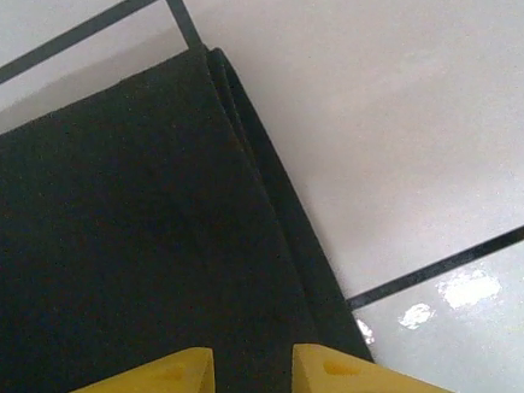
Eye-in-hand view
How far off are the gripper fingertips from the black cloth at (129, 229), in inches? approx. 2.4 in
